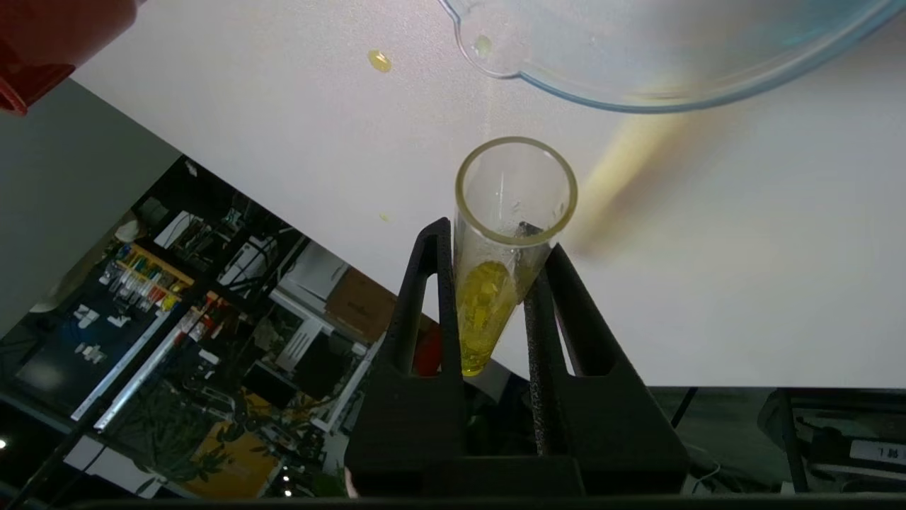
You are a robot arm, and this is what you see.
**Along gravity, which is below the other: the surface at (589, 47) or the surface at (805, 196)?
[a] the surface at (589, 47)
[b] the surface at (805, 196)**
b

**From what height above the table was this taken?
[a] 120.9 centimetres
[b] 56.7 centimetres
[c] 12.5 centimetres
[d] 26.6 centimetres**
c

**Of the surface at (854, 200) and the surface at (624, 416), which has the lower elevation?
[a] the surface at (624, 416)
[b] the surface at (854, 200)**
b

